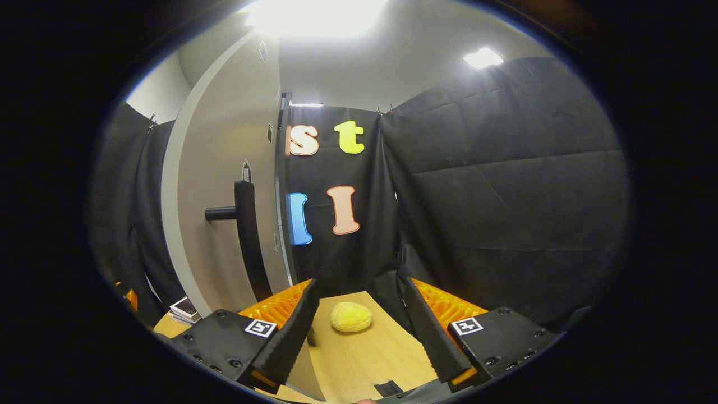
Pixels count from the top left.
Camera-to-pixel (368, 251) range? -> 105.1 centimetres.
Between pixel (409, 131) and pixel (270, 232), what's the distance? -> 90.9 centimetres.
Estimate the distance that separates pixel (368, 251) and pixel (418, 139). -> 77.3 centimetres.
What's the distance to pixel (346, 183) from the camera position? -> 101.7 centimetres.
Which sits closer to the camera, pixel (270, 232) or pixel (492, 132), in this frame? -> Pixel (270, 232).
How far does pixel (409, 131) lie from the point of view of this shot? -> 89.9 centimetres.
In this image, is pixel (418, 139) over 200 centimetres away from the camera? -> No.
